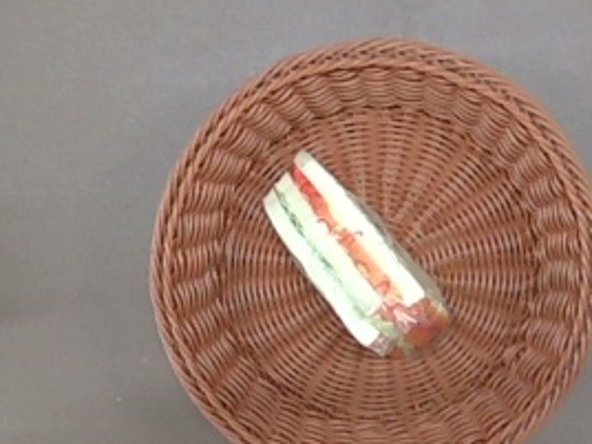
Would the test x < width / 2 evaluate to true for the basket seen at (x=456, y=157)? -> no
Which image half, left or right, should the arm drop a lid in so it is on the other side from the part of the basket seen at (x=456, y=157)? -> left
